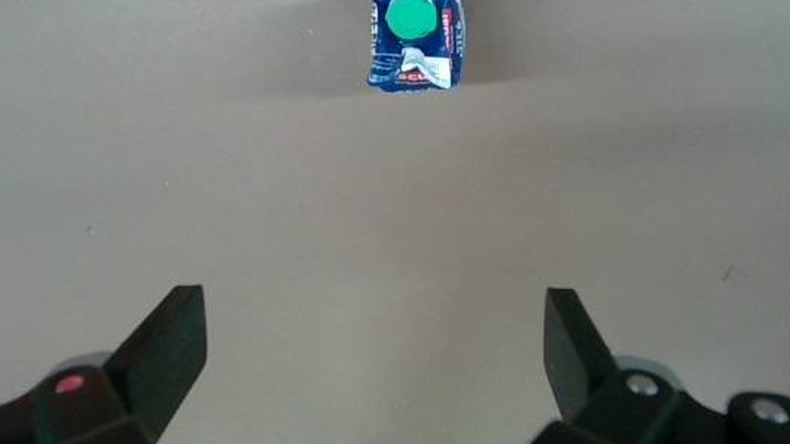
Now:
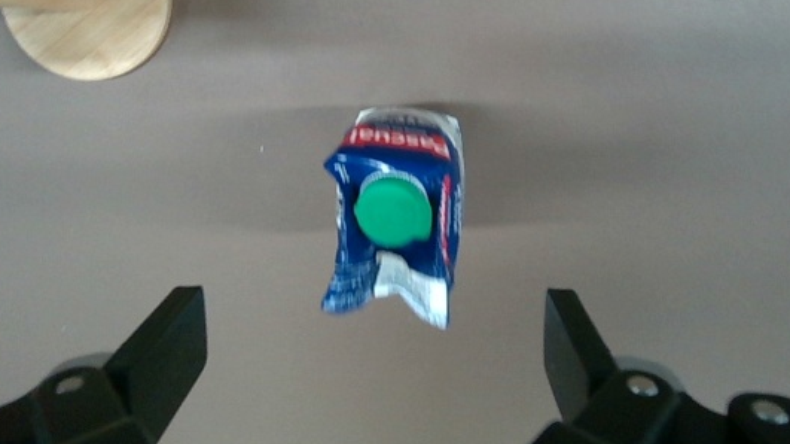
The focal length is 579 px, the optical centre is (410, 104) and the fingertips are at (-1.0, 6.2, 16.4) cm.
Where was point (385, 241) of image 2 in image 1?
[407, 36]
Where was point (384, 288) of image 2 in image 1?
[408, 66]
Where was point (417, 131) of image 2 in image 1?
out of view
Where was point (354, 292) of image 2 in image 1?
[388, 73]
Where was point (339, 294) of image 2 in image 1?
[379, 73]
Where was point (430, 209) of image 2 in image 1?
[435, 10]
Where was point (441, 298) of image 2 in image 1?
[445, 70]
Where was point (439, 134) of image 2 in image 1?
out of view
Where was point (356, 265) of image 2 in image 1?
[388, 54]
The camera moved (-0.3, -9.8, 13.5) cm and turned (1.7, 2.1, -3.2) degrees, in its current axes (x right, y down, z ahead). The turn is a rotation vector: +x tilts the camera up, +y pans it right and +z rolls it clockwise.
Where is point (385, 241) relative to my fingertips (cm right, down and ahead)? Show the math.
Match in image 1: (407, 36)
Lens distortion: small
With the camera's turn undone = (407, 36) rotated by (-1.7, -2.1, 3.2) degrees = (389, 53)
Shift in y = 53 - 241 = -188 px
Pixels from centre = 53 - 104 = -51 px
Depth = (focal length × move down - pixels from centre × move ahead) / shift = (579 × (-9.8) - (-51) × 13.5) / (-188) = (-5674.2 - (-688.5)) / (-188) = -4985.7 / (-188) = 26.5 cm
Right of the camera = (x - centre x) × depth / focal length = (385 - 410) × 26.5 / 579 = -1.1 cm
Down from the camera = (y - centre y) × depth / focal length = (241 - 104) × 26.5 / 579 = 6.3 cm
From the fingertips = (right, down, depth) - fingertips = (-1.1, 6.3, 26.5) - (-1.0, 6.2, 16.4) = (-0.1, 0.1, 10.1) cm
If I closed now, would that point be between the fingertips? no
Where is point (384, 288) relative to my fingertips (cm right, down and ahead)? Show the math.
Match in image 1: (408, 66)
Lens distortion: small
With the camera's turn undone = (408, 66) rotated by (-1.7, -2.1, 3.2) degrees = (388, 83)
Shift in y = 83 - 288 = -205 px
Pixels from centre = 83 - 104 = -21 px
Depth = (focal length × move down - pixels from centre × move ahead) / shift = (579 × (-9.8) - (-21) × 13.5) / (-205) = (-5674.2 - (-283.5)) / (-205) = -5390.7 / (-205) = 26.3 cm
Right of the camera = (x - centre x) × depth / focal length = (384 - 410) × 26.3 / 579 = -1.2 cm
Down from the camera = (y - centre y) × depth / focal length = (288 - 104) × 26.3 / 579 = 8.4 cm
From the fingertips = (right, down, depth) - fingertips = (-1.2, 8.4, 26.3) - (-1.0, 6.2, 16.4) = (-0.2, 2.2, 9.9) cm
If I closed now, would that point be between the fingertips? no
